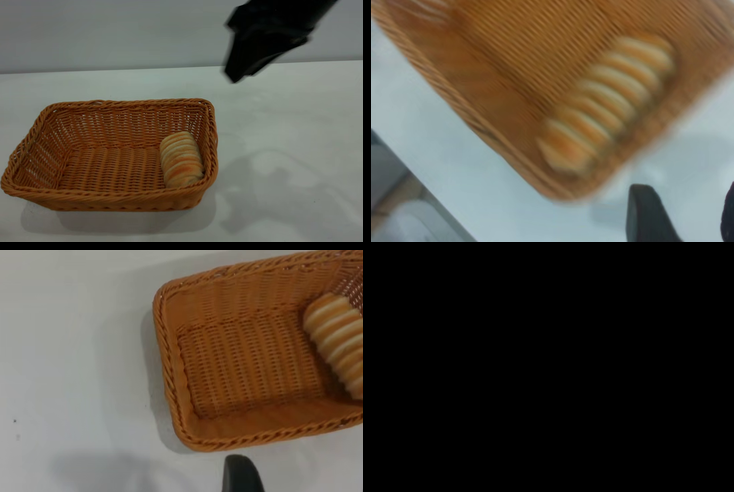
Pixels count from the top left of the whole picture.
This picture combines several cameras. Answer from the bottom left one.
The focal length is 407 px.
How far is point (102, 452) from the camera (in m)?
0.520
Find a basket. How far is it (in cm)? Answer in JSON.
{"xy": [250, 368], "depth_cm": 53.6}
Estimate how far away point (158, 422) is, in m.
0.531
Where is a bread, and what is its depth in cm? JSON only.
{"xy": [338, 340], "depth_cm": 49.5}
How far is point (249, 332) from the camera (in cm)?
54.5
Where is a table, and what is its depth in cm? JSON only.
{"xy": [37, 361], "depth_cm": 53.2}
